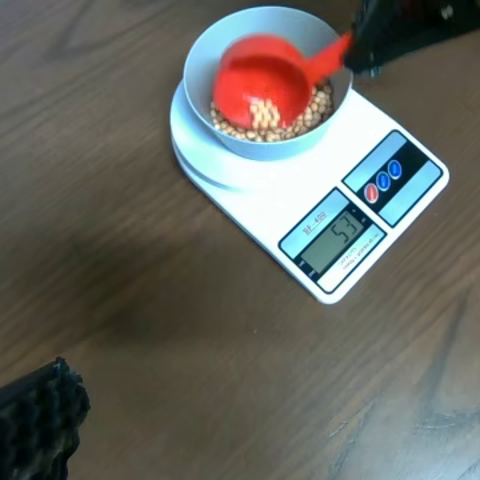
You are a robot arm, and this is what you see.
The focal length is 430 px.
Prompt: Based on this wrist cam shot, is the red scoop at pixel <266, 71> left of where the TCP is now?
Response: Yes.

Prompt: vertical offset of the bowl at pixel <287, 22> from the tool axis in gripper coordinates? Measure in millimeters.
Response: Up: 77 millimeters.

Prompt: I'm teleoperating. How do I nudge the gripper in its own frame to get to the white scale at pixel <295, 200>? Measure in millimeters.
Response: Right: 6 millimeters, down: 49 millimeters, forward: 247 millimeters.

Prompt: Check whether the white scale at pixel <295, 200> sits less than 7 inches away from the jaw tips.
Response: No.

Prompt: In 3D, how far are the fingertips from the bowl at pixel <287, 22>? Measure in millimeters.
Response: About 309 millimeters.

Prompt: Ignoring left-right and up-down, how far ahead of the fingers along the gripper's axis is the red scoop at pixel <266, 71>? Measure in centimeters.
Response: About 22.8 centimeters.

